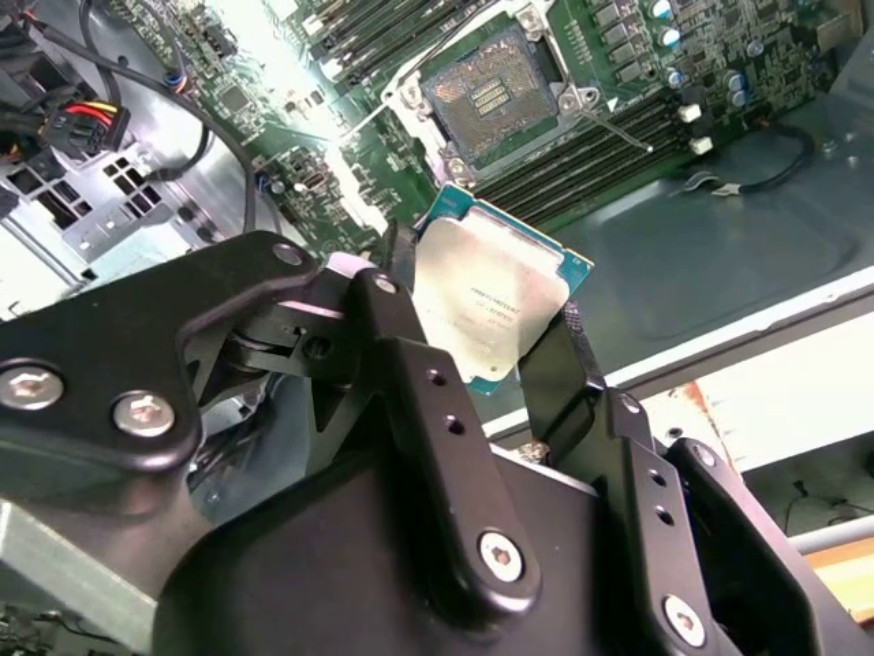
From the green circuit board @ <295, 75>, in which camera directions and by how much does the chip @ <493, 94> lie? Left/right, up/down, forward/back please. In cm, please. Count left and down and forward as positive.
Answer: -10.7, 1.0, 0.1
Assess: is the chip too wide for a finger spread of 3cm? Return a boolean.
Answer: True
